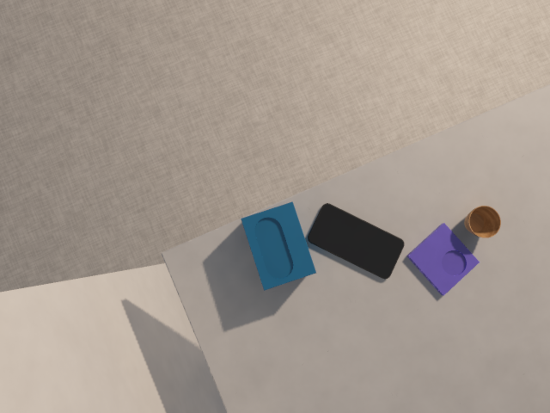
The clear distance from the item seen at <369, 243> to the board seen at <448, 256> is 0.011m.
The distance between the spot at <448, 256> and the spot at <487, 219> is 0.085m.
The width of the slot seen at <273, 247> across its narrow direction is 0.039m.
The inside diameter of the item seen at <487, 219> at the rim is 0.047m.
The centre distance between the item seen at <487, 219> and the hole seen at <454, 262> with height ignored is 0.073m.
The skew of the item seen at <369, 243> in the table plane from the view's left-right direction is 26 degrees.
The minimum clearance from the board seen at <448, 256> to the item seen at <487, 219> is 0.019m.
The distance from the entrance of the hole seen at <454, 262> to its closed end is 0.004m.
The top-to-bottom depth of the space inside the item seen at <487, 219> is 0.032m.
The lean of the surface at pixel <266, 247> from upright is 90 degrees.
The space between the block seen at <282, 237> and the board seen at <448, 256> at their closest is 0.151m.
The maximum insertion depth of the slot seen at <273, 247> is 0.004m.
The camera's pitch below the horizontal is 85 degrees.
